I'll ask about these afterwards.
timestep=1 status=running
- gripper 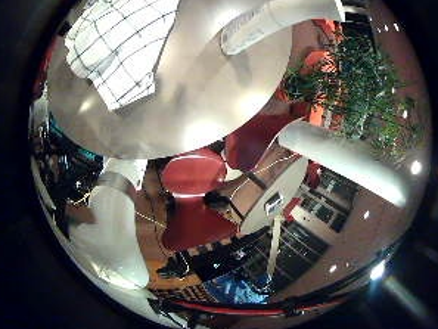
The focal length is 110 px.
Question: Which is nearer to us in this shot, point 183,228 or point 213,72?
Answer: point 213,72

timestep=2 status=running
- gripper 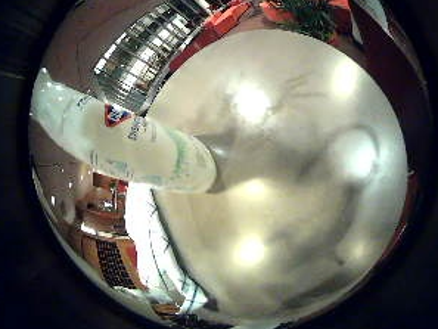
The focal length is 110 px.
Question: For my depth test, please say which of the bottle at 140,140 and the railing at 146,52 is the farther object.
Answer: railing

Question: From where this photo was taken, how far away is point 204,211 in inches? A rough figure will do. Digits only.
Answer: 6

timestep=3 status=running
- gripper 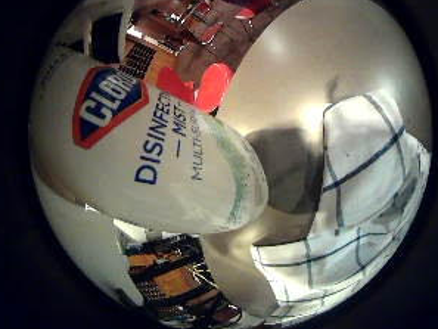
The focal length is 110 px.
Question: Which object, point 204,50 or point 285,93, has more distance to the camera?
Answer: point 204,50

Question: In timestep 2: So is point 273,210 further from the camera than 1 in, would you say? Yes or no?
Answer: yes

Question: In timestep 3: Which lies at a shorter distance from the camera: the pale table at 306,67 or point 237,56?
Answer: pale table at 306,67

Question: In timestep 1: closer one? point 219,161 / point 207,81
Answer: point 207,81

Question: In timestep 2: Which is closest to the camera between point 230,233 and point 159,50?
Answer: point 230,233

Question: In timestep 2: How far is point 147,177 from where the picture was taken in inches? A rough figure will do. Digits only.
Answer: 3

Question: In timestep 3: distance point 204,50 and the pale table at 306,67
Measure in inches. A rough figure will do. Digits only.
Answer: 98

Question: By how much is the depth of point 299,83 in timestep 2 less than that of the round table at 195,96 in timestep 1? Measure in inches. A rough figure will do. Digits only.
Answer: 6

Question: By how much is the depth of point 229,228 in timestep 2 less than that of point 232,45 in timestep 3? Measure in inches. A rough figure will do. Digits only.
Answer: 33

